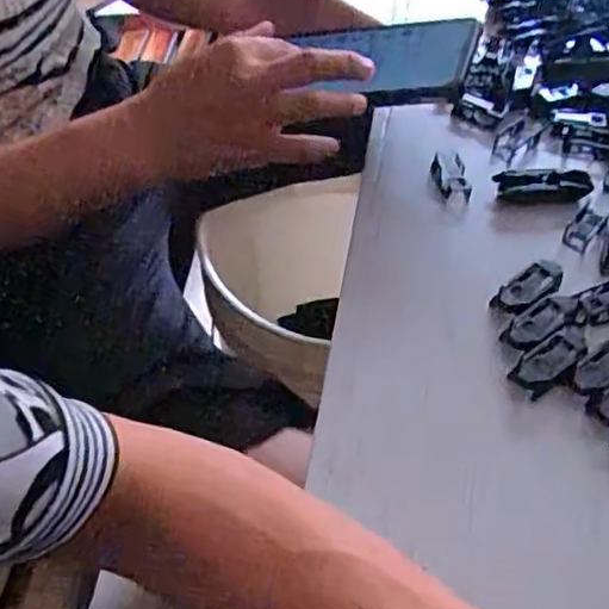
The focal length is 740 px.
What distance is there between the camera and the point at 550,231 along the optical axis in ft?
1.563

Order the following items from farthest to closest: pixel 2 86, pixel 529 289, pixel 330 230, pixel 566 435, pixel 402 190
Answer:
pixel 330 230, pixel 2 86, pixel 402 190, pixel 529 289, pixel 566 435

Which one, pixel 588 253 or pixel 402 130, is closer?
pixel 588 253

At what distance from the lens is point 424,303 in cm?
46.1

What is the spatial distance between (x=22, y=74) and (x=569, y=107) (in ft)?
1.378

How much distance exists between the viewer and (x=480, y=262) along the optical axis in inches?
18.38

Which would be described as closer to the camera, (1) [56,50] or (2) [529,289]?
(2) [529,289]

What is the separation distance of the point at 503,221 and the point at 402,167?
0.288ft

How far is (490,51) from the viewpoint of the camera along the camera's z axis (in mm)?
596

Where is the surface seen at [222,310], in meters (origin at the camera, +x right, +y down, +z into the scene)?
(-0.077, 0.006, 0.719)

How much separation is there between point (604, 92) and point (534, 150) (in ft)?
0.260

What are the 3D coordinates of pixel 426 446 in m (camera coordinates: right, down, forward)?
(0.072, 0.084, 0.429)

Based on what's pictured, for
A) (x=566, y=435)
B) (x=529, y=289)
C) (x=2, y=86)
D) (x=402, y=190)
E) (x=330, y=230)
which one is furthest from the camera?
(x=330, y=230)

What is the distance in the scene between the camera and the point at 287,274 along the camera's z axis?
3.207 feet

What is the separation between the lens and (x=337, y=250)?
94.4 centimetres

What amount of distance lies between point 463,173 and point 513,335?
0.471 feet

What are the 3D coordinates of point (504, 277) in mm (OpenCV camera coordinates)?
(127, -17, 456)

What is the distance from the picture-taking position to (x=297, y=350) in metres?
0.689

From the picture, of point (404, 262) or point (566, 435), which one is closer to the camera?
point (566, 435)

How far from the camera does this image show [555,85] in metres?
0.563

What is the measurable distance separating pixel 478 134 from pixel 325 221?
0.380 m

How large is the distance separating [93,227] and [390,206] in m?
0.209

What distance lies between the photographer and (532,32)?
2.005ft
